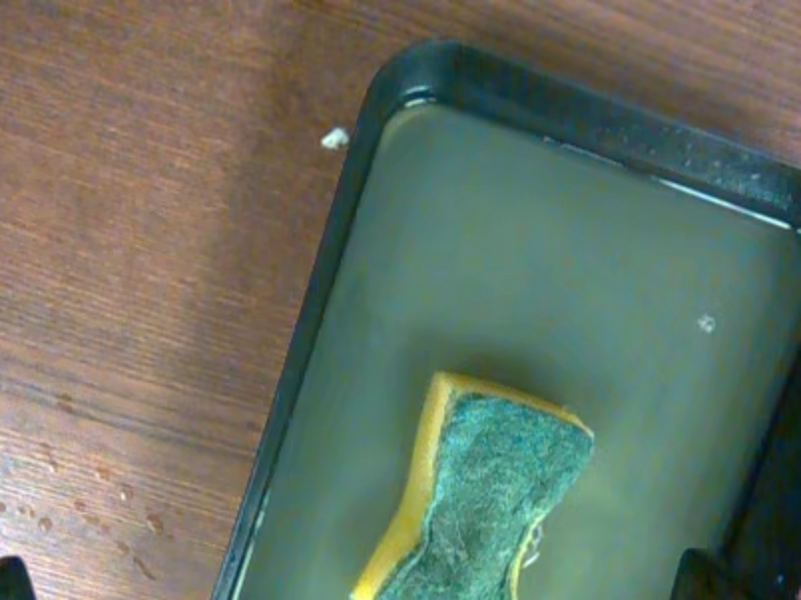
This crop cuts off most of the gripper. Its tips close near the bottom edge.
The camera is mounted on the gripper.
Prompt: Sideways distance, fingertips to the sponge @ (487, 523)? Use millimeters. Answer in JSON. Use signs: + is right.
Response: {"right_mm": 44}

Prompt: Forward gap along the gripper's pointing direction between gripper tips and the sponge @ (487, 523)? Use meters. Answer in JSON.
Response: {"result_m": 0.102}

